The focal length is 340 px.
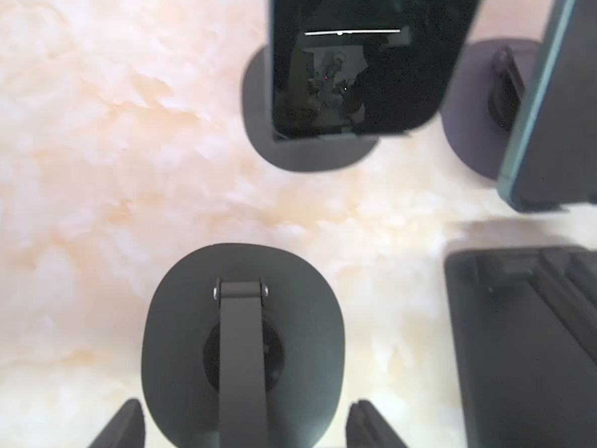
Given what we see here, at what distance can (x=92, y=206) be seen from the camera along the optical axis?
0.566ft

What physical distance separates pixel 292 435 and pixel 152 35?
21.6 cm

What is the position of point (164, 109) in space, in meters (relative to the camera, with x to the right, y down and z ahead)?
(-0.080, -0.063, 0.188)

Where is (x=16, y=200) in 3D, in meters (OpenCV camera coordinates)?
(-0.160, -0.012, 0.168)

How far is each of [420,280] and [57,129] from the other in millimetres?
218

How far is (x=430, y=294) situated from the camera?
0.613 feet

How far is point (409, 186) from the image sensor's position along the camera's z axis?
197 millimetres

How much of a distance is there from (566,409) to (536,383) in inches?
0.63

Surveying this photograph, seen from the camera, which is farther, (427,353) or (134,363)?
(427,353)

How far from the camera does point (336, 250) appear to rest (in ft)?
0.607

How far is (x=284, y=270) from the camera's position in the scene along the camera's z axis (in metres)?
0.144

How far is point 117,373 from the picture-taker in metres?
0.159

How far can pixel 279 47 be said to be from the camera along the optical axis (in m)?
0.119

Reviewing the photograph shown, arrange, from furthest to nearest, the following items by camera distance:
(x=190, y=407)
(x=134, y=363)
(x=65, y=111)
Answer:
(x=65, y=111)
(x=134, y=363)
(x=190, y=407)

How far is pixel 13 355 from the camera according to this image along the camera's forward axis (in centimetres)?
15.3

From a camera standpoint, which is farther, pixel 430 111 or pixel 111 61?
pixel 111 61

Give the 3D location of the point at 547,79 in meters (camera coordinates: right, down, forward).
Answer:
(0.093, -0.052, 0.148)

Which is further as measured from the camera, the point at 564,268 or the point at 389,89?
the point at 564,268

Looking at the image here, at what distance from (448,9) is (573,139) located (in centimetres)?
8.4

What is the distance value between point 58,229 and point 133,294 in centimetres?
5.5

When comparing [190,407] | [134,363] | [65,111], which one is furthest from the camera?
[65,111]

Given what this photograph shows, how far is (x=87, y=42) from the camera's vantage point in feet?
0.625

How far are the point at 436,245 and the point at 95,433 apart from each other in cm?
19.7
